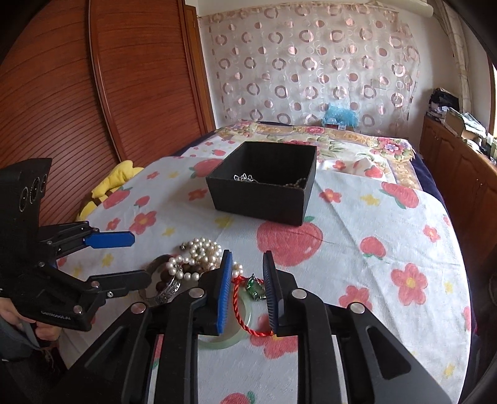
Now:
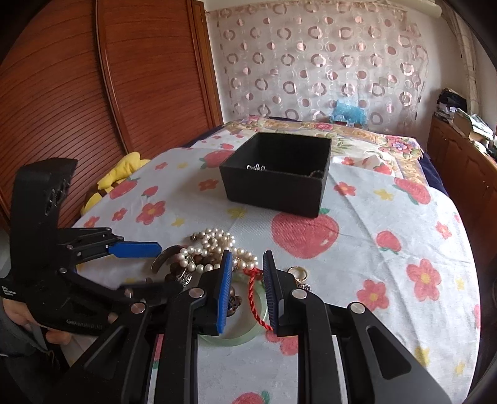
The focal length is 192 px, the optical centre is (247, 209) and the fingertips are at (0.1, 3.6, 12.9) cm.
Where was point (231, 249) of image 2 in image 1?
[218, 258]
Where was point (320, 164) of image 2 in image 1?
[305, 173]
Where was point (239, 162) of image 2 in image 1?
[226, 172]
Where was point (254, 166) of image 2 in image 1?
[241, 175]
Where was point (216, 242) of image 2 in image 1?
[203, 251]
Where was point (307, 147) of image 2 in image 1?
[293, 155]
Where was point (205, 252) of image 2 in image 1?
[192, 261]
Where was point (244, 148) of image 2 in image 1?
[231, 158]
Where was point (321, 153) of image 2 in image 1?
[305, 162]
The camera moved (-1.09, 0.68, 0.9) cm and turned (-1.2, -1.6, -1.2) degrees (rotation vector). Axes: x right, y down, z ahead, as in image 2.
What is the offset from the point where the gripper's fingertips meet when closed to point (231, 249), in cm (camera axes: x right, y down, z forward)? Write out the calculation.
In image 1: (218, 258)
Lens distortion: small
Corrected for the turn = (218, 258) rotated by (1.2, 1.6, 1.2) degrees = (223, 253)
Shift in x = 223 - 231 = -8 px, too small to triangulate
Depth ≈ 19.3 cm
Right of the camera = (x - centre x) * depth / focal length = (231 - 247) * 19.3 / 192 = -1.6 cm
Down from the camera = (y - centre y) * depth / focal length = (249 - 209) * 19.3 / 192 = 4.0 cm
Offset = (right, down, depth) - fingertips = (-1.6, 4.0, 19.3) - (0.1, 3.6, 12.9) = (-1.7, 0.4, 6.4) cm
Would closing now pinch that exact spot? no
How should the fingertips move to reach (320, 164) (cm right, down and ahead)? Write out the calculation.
In image 1: (305, 173)
Lens distortion: small
Corrected for the turn = (305, 173) rotated by (1.2, 1.6, 1.2) degrees = (312, 170)
Shift in x = 312 - 320 = -8 px, too small to triangulate
Depth ≈ 28.6 cm
Right of the camera ≈ 11.7 cm
Down from the camera ≈ -7.2 cm
Offset = (right, down, depth) - fingertips = (11.7, -7.2, 28.6) - (0.1, 3.6, 12.9) = (11.6, -10.8, 15.7) cm
Would closing now pinch that exact spot? no
